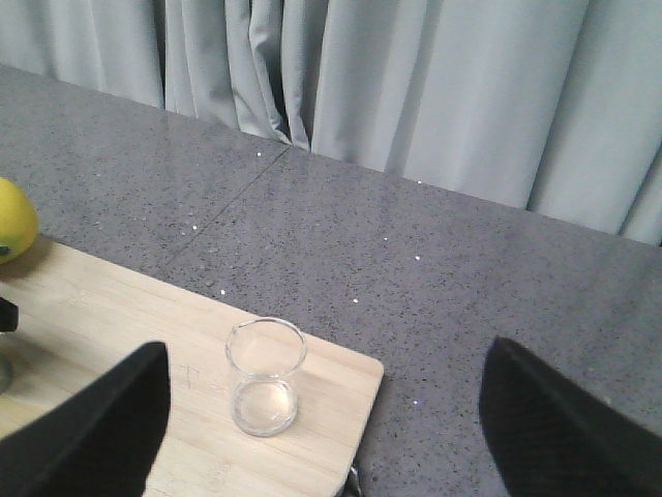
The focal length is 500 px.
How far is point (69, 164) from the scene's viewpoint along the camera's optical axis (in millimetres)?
588

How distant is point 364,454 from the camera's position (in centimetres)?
34.1

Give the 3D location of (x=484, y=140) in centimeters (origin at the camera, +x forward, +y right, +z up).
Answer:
(60.9, 17.9, 11.7)

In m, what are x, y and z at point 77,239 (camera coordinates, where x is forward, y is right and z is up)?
(0.479, -0.242, -0.002)

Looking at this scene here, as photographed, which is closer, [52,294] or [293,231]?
[52,294]

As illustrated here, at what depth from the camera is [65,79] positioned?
785mm

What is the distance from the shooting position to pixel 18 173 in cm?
55.7

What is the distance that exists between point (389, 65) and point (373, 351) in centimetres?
37.5

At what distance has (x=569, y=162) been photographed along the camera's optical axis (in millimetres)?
606

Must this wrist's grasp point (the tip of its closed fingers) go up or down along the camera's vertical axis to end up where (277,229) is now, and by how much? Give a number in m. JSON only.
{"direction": "up", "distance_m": 0.041}

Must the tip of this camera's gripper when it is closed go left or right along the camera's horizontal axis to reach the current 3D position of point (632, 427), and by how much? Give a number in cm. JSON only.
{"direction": "right", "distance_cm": 4.5}

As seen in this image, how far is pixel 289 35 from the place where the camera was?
609 mm

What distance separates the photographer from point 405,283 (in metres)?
0.493

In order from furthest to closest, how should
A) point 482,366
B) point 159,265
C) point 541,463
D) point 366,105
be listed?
point 366,105 > point 159,265 > point 482,366 > point 541,463

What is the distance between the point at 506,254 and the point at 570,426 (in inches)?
19.79

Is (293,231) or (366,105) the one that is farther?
(366,105)

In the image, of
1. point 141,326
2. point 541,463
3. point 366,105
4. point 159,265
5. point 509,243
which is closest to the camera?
point 541,463

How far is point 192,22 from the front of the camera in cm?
64.2

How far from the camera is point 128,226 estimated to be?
1.662 ft

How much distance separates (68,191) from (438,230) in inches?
15.94

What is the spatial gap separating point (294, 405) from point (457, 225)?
32.8 cm

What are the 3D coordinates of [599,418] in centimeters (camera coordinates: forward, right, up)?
(8.1, 4.2, -2.9)

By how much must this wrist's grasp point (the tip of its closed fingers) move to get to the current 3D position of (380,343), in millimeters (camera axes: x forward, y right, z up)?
(307, 37, -56)

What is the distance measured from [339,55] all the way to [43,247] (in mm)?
383

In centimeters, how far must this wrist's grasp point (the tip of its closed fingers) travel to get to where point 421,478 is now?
25.5

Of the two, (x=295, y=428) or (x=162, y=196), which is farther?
(x=162, y=196)

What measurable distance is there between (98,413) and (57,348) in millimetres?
319
